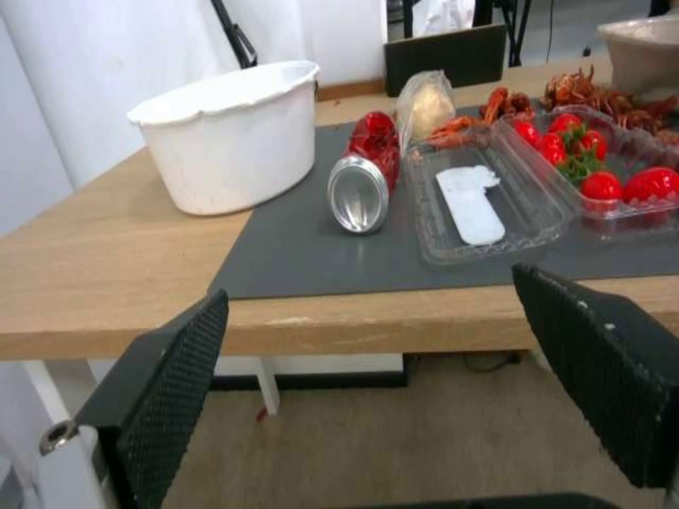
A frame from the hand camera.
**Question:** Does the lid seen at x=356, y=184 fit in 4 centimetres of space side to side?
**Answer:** no

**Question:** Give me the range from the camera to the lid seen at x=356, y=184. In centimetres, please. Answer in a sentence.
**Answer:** The photo places the lid seen at x=356, y=184 at a depth of 30.1 centimetres.

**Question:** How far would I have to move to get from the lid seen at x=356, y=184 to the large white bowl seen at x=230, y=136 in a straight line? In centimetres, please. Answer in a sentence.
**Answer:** The Euclidean distance from the lid seen at x=356, y=184 to the large white bowl seen at x=230, y=136 measures 14.6 centimetres.

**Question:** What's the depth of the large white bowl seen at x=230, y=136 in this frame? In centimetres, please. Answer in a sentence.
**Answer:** The large white bowl seen at x=230, y=136 lies at roughly 35.5 centimetres from the camera.

